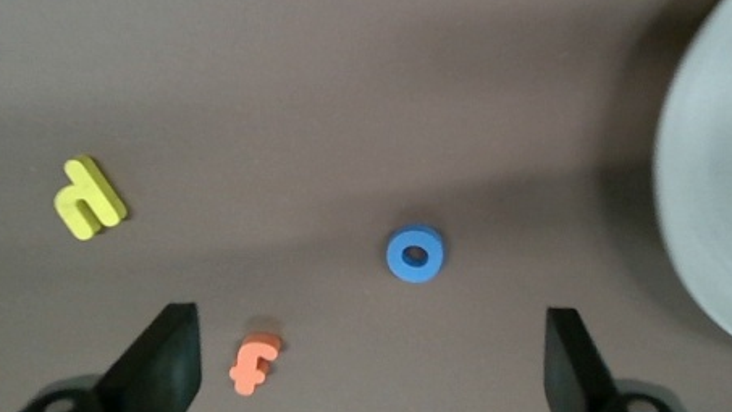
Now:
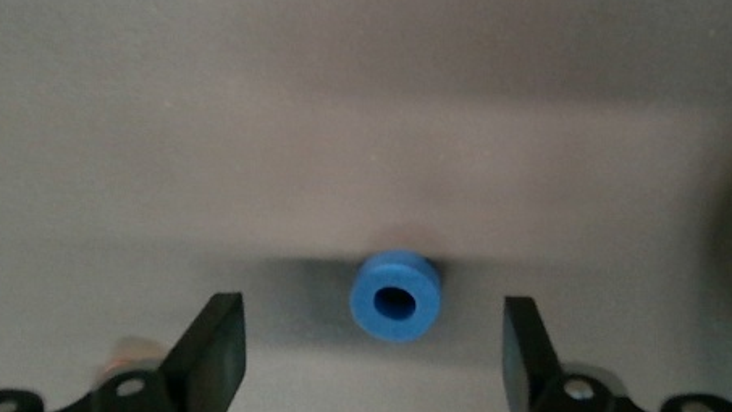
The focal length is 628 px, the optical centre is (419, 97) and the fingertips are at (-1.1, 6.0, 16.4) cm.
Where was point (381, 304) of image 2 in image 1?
[406, 257]
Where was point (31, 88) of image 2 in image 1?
[174, 166]
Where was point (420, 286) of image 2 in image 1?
[428, 242]
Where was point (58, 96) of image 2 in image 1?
[191, 168]
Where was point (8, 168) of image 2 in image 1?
[166, 218]
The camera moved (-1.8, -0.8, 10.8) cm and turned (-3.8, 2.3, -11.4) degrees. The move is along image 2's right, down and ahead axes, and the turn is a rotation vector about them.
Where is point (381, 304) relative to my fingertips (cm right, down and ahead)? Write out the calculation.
Same point in image 1: (406, 257)
Lens distortion: small
Without the rotation = (406, 257) rotated by (3.8, -2.3, 11.4) degrees = (354, 206)
Shift in y = 206 − 304 = -98 px
Pixels from centre = 206 − 97 = 109 px
Depth = (focal length × move down − pixels from centre × move ahead) ÷ shift = (628 × (-0.8) − 109 × 10.8) ÷ (-98) = (-502.4 − 1177.2) ÷ (-98) = -1679.6 ÷ (-98) = 17.1 cm
Right of the camera = (x − centre x) × depth ÷ focal length = (381 − 419) × 17.1 ÷ 628 = -1.0 cm
Down from the camera = (y − centre y) × depth ÷ focal length = (304 − 97) × 17.1 ÷ 628 = 5.6 cm
Offset = (right, down, depth) − fingertips = (-1.0, 5.6, 17.1) − (-1.1, 6.0, 16.4) = (0.1, -0.4, 0.7) cm
Is that point where the fingertips would close? maybe
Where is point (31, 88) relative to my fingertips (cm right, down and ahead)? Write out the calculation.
Same point in image 1: (174, 166)
Lens distortion: small
Without the rotation = (174, 166) rotated by (3.8, -2.3, 11.4) degrees = (140, 72)
Shift in x = 140 − 31 = 109 px
Pixels from centre = 140 − 419 = -279 px
Depth = (focal length × move right − pixels from centre × move ahead) ÷ shift = (628 × (-1.8) − (-279) × 10.8) ÷ 109 = (-1130.4 − (-3013.2)) ÷ 109 = 1882.8 ÷ 109 = 17.3 cm
Right of the camera ≈ -10.9 cm
Down from the camera ≈ -0.3 cm
Offset = (right, down, depth) − fingertips = (-10.9, -0.3, 17.3) − (-1.1, 6.0, 16.4) = (-9.8, -6.3, 0.9) cm
Is that point where the fingertips would close? no
